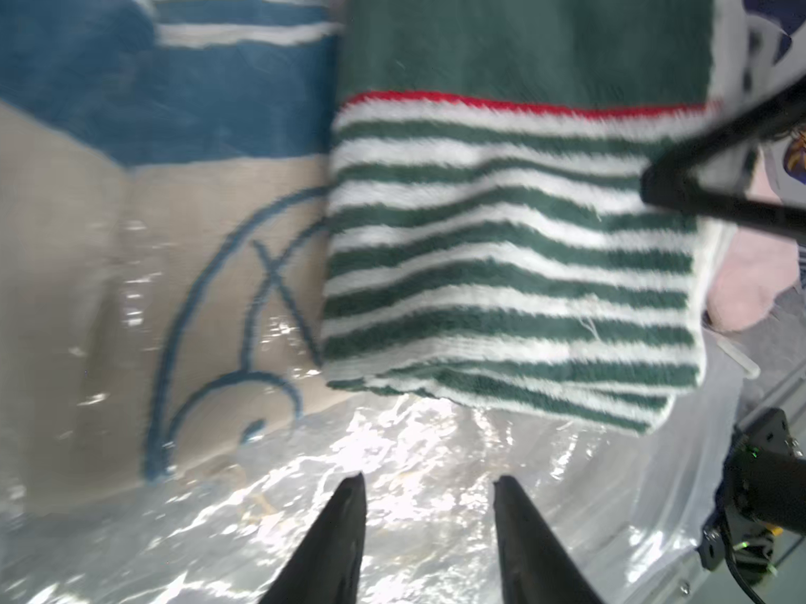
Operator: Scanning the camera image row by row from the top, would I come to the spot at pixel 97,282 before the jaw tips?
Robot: yes
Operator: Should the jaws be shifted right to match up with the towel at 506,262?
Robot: yes
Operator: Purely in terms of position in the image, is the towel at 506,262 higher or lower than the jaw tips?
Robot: higher
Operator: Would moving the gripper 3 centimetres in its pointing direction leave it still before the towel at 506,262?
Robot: yes
